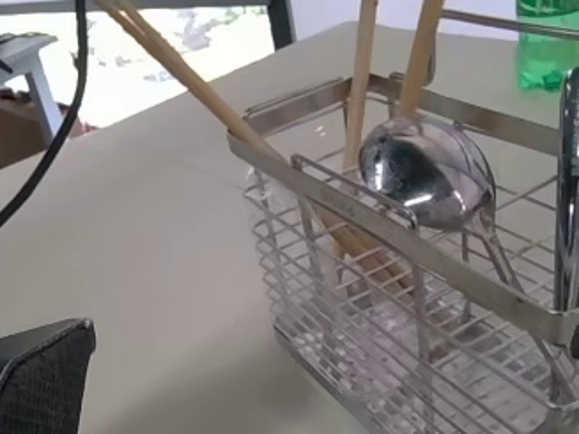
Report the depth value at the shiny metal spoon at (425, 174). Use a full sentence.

Seen from the camera, the shiny metal spoon at (425, 174) lies at a depth of 26.1 centimeters.

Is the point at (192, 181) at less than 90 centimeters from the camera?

Yes

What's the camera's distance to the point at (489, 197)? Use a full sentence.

In this image, the depth of the point at (489, 197) is roughly 26.3 centimeters.

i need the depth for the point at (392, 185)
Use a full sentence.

The camera sees the point at (392, 185) at a depth of 26.6 centimeters.

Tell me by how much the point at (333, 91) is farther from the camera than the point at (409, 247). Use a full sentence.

The offset in depth of the point at (333, 91) relative to the point at (409, 247) is 12.1 centimeters.

